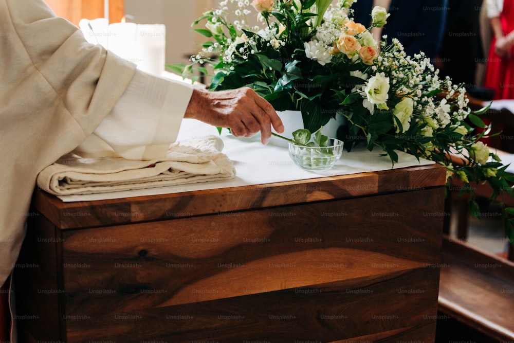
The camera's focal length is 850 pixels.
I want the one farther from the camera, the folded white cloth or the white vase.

The white vase

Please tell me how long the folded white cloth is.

Approximately 0.34 m

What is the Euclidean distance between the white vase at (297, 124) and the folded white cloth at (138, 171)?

Approximately 0.40 m

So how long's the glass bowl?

Approximately 0.10 m

